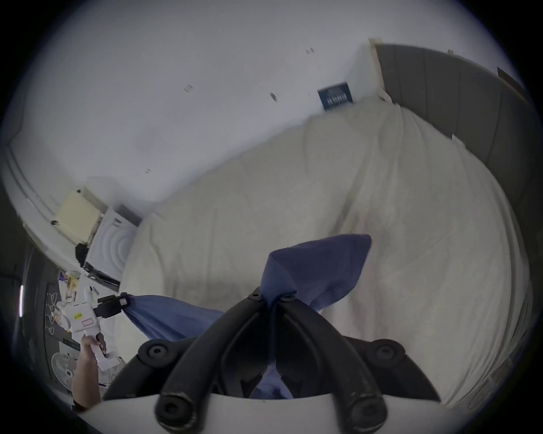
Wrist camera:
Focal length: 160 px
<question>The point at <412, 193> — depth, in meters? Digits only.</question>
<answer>0.27</answer>
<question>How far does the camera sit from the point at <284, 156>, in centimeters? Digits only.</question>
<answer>60</answer>
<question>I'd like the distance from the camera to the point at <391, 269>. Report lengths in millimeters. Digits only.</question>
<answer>237</answer>
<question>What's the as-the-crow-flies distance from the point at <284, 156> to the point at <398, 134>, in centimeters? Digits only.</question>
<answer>43</answer>
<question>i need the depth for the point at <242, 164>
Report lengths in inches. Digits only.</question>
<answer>29</answer>
